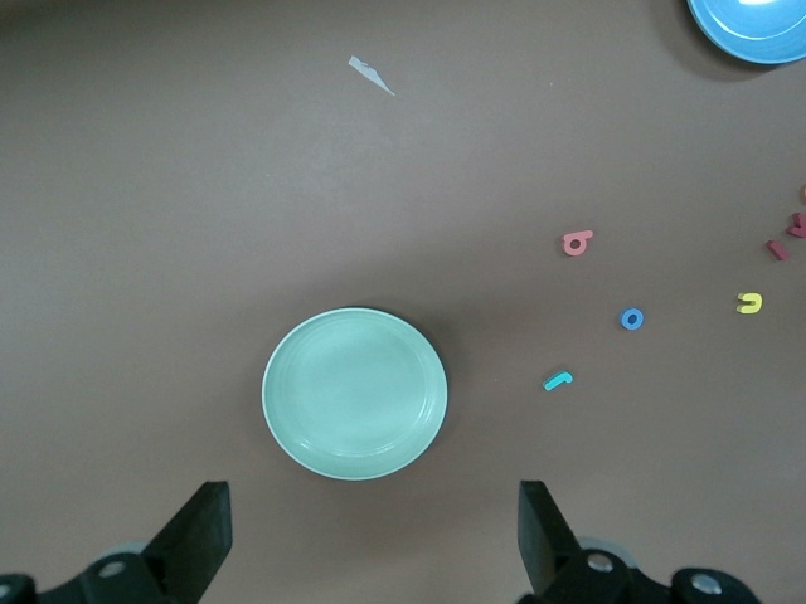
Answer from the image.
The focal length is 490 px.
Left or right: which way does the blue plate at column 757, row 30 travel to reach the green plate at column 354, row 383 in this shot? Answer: left
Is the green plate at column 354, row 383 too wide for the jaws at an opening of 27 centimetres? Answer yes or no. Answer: no
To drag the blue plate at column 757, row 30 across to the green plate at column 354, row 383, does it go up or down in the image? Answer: down
